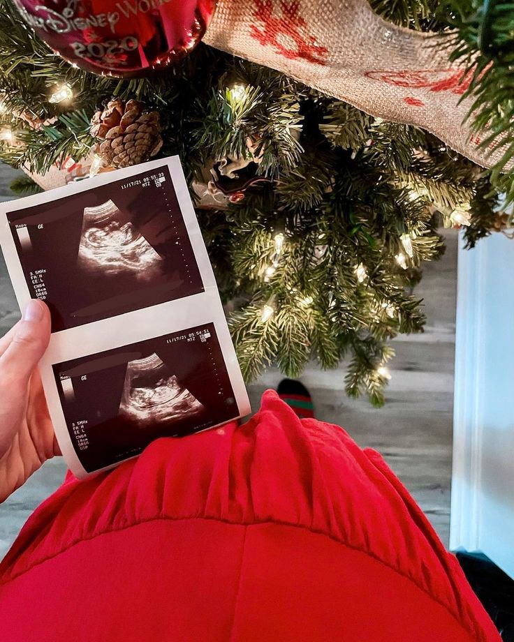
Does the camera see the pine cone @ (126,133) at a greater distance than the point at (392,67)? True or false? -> True.
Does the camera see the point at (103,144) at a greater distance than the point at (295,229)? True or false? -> False.
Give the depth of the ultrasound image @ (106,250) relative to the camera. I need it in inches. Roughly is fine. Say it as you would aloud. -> Fifteen inches.
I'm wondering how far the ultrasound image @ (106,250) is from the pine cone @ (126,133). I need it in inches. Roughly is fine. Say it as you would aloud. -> Three inches.
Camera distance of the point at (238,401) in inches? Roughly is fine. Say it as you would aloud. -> Sixteen inches.
